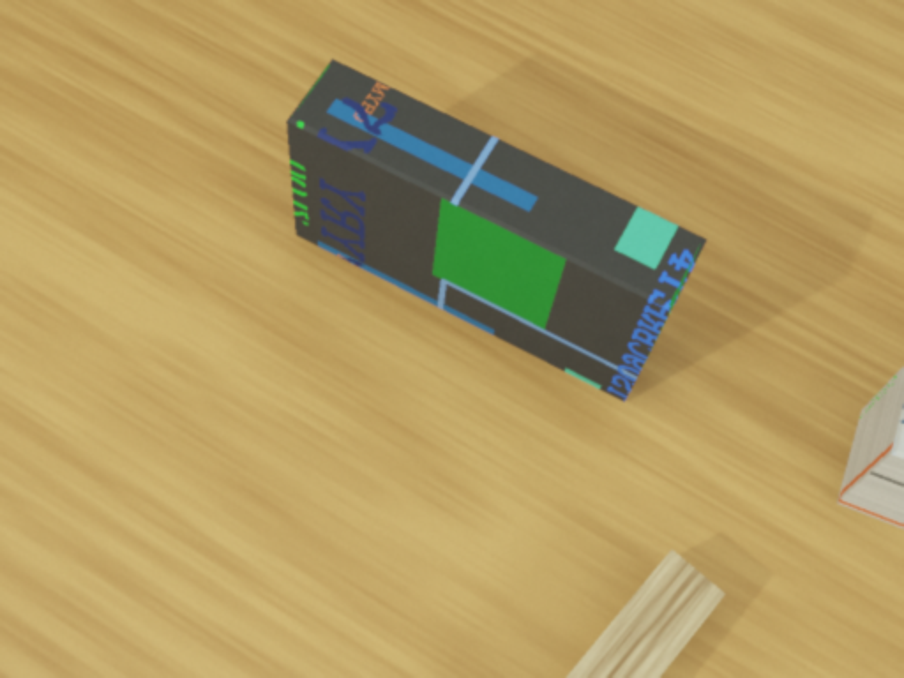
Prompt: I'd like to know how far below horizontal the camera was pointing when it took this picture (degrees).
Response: Roughly 64 deg.

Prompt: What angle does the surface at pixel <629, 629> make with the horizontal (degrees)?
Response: Roughly 0 deg.

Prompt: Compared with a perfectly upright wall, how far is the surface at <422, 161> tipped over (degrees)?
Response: Roughly 90 deg.

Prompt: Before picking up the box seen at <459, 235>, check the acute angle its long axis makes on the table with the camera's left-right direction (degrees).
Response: Roughly 28 deg.

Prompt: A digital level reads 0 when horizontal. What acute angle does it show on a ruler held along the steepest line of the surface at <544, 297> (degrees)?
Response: Roughly 90 deg.

